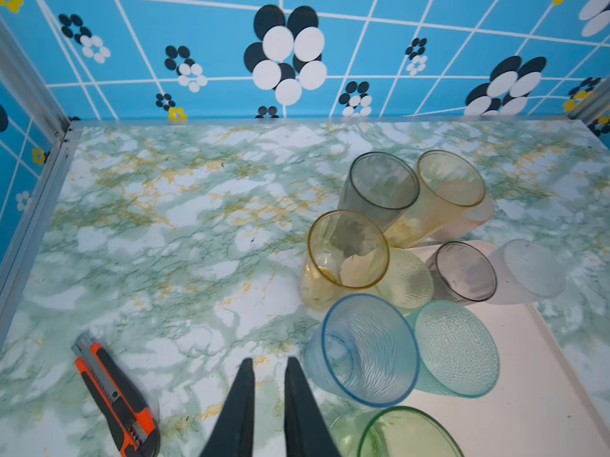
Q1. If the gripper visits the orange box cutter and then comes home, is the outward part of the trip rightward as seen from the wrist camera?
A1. no

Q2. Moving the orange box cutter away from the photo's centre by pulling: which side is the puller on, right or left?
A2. left

